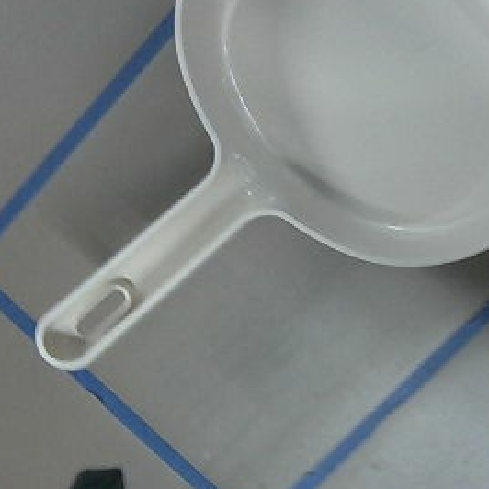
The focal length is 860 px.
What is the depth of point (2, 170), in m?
0.487
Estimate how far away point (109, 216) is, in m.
0.486
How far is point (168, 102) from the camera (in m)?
0.474
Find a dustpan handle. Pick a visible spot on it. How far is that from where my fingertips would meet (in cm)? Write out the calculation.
Where the fingertips would meet: at (384, 476), depth ≈ 15.9 cm
Dustpan handle: at (83, 324), depth ≈ 41.0 cm
Forward = object depth - fingertip depth = 41.0 - 15.9 = 25.1 cm
Right of the fingertips ≈ -12.5 cm
Down from the fingertips ≈ -1.2 cm
Distance = √(forward² + right² + down²) = √(25.1² + (-12.5)² + (-1.2)²) = 28.1 cm
